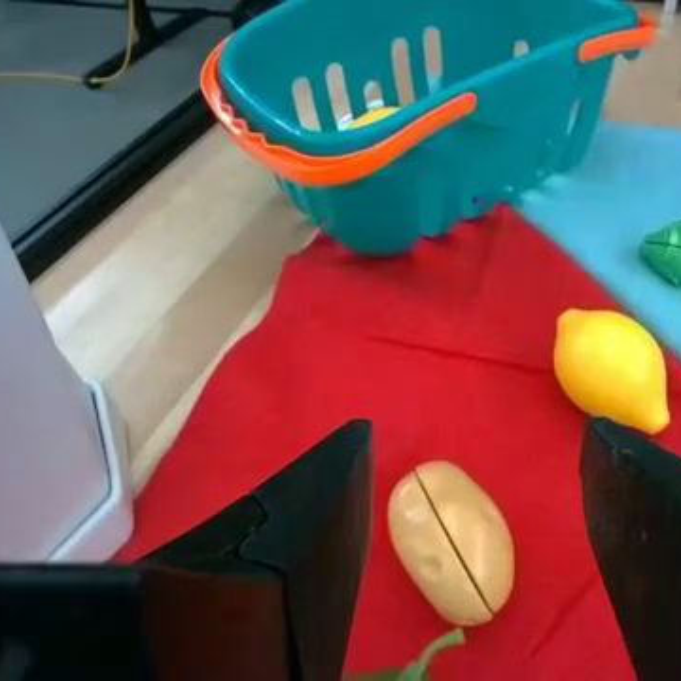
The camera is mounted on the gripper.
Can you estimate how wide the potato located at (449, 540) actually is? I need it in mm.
36

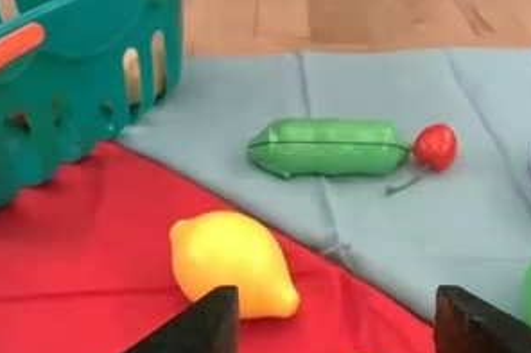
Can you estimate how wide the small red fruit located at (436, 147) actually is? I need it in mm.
24

